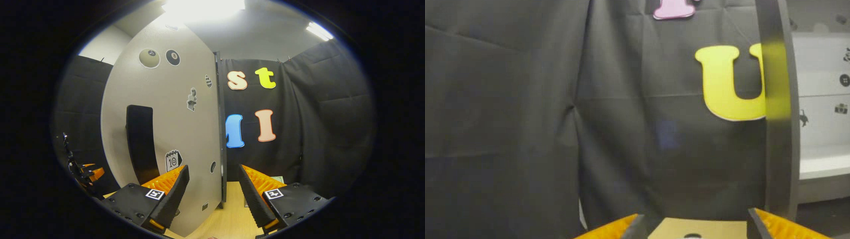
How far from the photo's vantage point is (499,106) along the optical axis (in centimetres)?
74.3

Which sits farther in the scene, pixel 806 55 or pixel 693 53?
pixel 693 53

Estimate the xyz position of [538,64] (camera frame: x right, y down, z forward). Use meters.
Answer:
(-0.415, -0.232, 0.901)

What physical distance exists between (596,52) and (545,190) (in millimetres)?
711

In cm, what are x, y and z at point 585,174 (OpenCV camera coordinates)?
(-24.9, 29.0, 107.9)

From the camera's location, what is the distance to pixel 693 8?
0.932 metres

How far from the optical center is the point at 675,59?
0.940 m

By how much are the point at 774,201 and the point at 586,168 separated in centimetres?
80.4

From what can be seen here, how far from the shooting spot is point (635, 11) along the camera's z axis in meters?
1.020

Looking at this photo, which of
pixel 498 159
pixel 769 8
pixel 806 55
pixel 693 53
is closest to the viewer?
pixel 769 8

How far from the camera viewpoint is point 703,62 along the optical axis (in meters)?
0.888

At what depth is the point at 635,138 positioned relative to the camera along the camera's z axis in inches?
39.36

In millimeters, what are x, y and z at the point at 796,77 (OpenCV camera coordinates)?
(269, -77, 339)

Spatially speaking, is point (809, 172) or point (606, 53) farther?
point (606, 53)

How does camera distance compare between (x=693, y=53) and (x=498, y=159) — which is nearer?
(x=498, y=159)

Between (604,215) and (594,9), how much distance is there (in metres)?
1.146

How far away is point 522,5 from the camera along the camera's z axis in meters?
0.796

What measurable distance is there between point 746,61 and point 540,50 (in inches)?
33.06

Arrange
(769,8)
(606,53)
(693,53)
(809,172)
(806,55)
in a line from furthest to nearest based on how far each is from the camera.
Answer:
(606,53) > (693,53) > (806,55) > (769,8) > (809,172)

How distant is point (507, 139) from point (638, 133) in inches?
20.56

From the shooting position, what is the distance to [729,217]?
0.886 meters

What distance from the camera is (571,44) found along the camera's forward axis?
1041mm

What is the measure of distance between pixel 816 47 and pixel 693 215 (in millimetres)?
884
